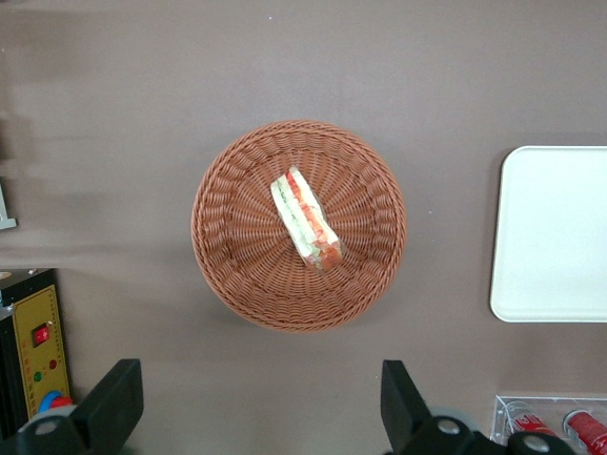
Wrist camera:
Measure the gap from the fingertips to the sandwich at 306,218. Answer in inches. Format: JSON
Answer:
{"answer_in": 14.1}
